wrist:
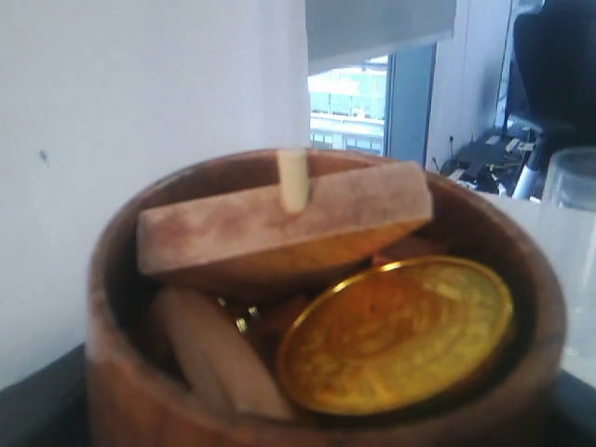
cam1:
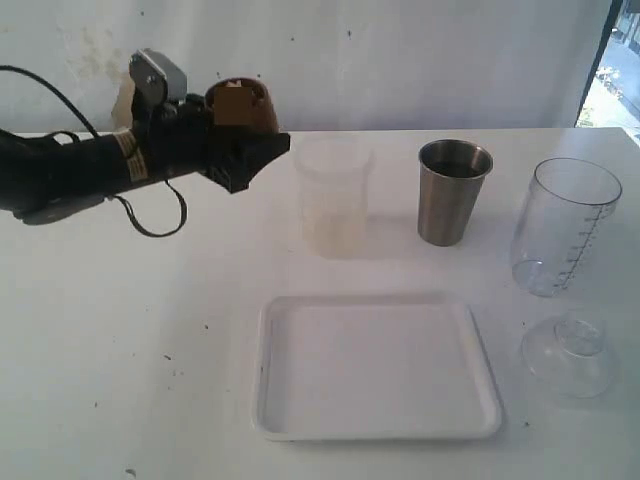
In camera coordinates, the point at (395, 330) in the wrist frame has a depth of 0.09 m.
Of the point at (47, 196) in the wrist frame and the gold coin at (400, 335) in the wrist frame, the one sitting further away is the point at (47, 196) in the wrist frame.
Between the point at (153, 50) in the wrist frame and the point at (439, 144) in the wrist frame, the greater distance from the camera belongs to the point at (439, 144) in the wrist frame.
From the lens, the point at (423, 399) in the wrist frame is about 0.07 m away.
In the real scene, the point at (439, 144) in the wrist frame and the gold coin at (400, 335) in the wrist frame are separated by 2.46 m, point to point.
